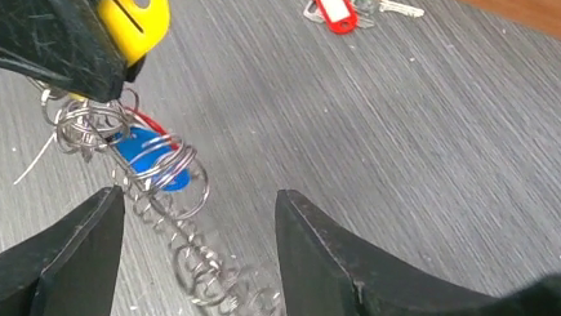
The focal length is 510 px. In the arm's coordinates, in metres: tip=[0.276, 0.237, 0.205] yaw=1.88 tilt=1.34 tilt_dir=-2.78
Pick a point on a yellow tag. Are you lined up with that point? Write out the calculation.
Yellow tag: at (133, 11)
Where the gripper would land, going straight down: (269, 299)
Gap right in the image ~ -0.006 m
Gap up in the image ~ 0.031 m
Image right, in the arm's axes = (cos(yaw), sin(yaw)) = (cos(1.88), sin(1.88)) = (-0.304, 0.953)
Image up, in the arm's axes = (-sin(yaw), cos(yaw)) = (-0.953, -0.304)
Move = gap right * image right + gap up * image up = -0.006 * (-0.304, 0.953) + 0.031 * (-0.953, -0.304) = (-0.028, -0.015) m
Goal = tip + move = (0.276, 0.237) + (-0.028, -0.015) = (0.248, 0.222) m
Distance to move = sqrt((-0.028)**2 + (-0.015)**2) = 0.032 m
Lined up (within 0.02 m)? 0.032 >= 0.02, so no
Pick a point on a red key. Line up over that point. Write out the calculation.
Red key: at (331, 8)
Where the gripper would land, going straight down: (269, 299)
Gap right in the image ~ 0.061 m
Gap up in the image ~ 0.208 m
Image right, in the arm's axes = (cos(yaw), sin(yaw)) = (cos(1.88), sin(1.88)) = (-0.304, 0.953)
Image up, in the arm's axes = (-sin(yaw), cos(yaw)) = (-0.953, -0.304)
Move = gap right * image right + gap up * image up = 0.061 * (-0.304, 0.953) + 0.208 * (-0.953, -0.304) = (-0.217, -0.005) m
Goal = tip + move = (0.276, 0.237) + (-0.217, -0.005) = (0.059, 0.232) m
Distance to move = sqrt((-0.217)**2 + (-0.005)**2) = 0.217 m
Lined up before moving (within 0.02 m)? 0.217 >= 0.02, so no
